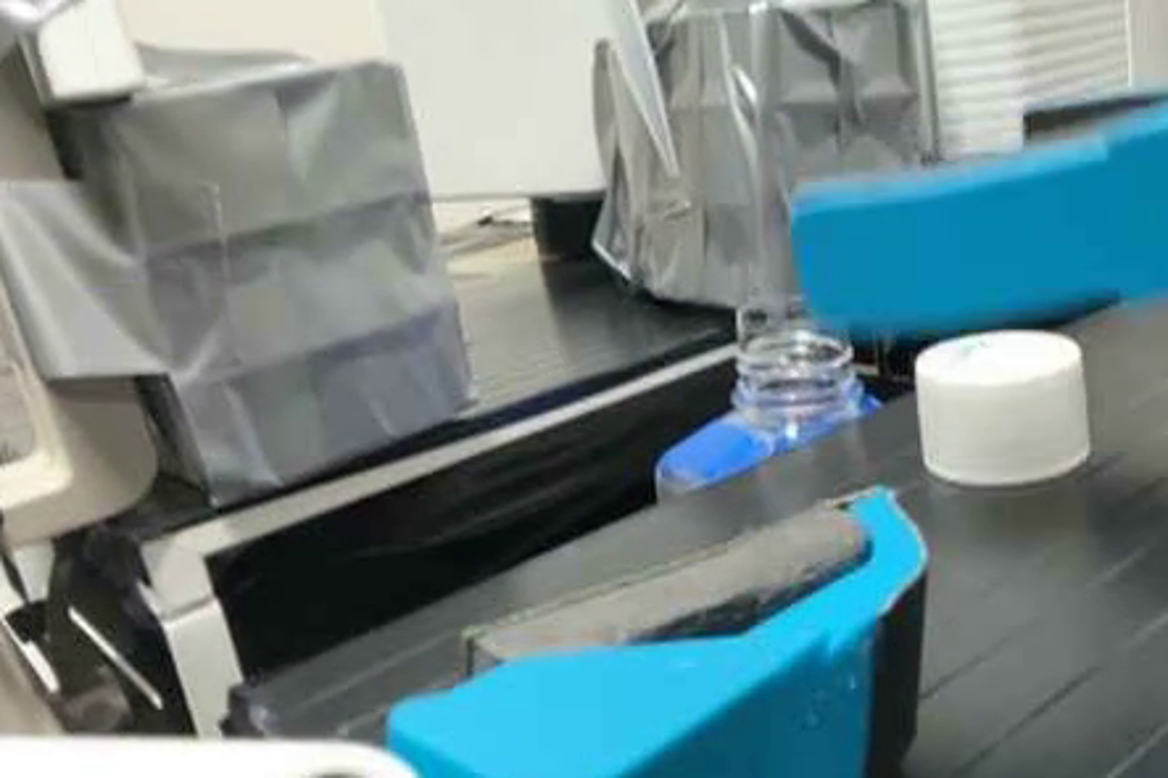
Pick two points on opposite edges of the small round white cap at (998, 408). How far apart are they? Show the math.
Actual size: about 3.7 cm
Edges: (918, 416), (1083, 401)
Size in the image = sqrt((1083 - 918)^2 + (416 - 401)^2) = 166 px
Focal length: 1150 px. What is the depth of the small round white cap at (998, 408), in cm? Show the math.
Distance = focal length * actual size / size in the image = 1150 * 3.7 / 166 = 25.6 cm
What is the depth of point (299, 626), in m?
0.355
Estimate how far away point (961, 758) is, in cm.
16.8
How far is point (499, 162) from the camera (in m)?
0.628
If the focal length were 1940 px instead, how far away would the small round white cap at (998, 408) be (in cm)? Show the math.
Distance = focal length * actual size / size in the image = 1940 * 3.7 / 166 = 43.2 cm
